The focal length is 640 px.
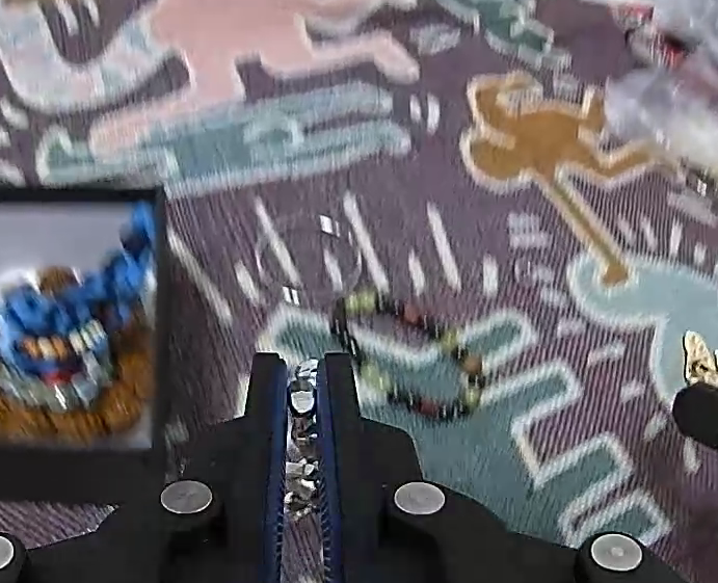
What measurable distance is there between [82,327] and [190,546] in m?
0.184

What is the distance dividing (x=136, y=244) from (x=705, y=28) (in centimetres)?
44.8

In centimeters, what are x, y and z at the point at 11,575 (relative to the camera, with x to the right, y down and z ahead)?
(-4.0, 3.5, 6.3)

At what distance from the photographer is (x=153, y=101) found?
1.197 ft

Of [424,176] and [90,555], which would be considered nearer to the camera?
[90,555]

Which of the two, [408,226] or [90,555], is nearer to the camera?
[90,555]

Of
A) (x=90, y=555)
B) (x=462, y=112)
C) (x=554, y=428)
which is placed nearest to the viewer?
(x=90, y=555)

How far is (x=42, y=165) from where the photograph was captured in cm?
31.6

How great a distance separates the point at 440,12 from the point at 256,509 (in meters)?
0.475

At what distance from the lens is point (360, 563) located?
7.7cm

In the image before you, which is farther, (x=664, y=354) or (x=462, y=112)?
(x=462, y=112)

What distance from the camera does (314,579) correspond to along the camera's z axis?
220 millimetres

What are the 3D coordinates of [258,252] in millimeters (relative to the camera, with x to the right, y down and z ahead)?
(-49, -19, 309)

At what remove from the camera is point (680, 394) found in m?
0.186

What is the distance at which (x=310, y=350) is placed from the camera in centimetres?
28.1

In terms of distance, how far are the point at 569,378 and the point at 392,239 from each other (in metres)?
0.115

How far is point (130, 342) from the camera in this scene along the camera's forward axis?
24.0 centimetres

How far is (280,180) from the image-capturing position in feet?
1.121

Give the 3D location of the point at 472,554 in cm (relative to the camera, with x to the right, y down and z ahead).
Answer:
(1.4, 3.3, 7.4)

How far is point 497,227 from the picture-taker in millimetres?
351

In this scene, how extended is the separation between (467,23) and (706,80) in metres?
0.199

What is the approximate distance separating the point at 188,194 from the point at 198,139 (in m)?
0.045

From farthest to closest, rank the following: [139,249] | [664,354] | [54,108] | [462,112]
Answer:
[462,112] > [54,108] > [664,354] > [139,249]
